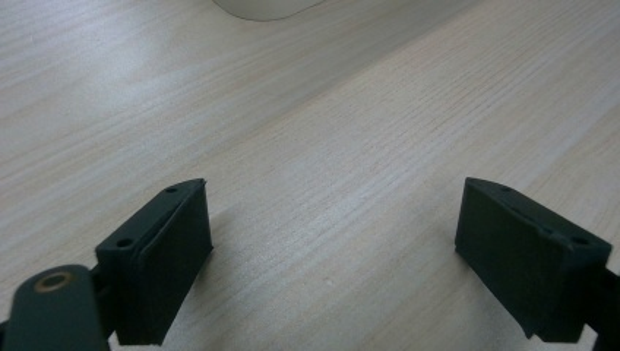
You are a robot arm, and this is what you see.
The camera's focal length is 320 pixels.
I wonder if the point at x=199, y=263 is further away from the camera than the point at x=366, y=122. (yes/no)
no
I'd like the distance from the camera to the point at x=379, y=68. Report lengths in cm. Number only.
14.3
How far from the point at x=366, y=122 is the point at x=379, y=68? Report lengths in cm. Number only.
3.3
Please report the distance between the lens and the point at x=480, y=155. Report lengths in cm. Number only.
12.1
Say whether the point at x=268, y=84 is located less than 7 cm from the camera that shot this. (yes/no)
no
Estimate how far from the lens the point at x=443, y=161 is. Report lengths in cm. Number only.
11.9
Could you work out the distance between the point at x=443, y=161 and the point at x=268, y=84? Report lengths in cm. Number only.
7.8
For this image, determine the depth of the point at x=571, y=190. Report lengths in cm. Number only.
11.4
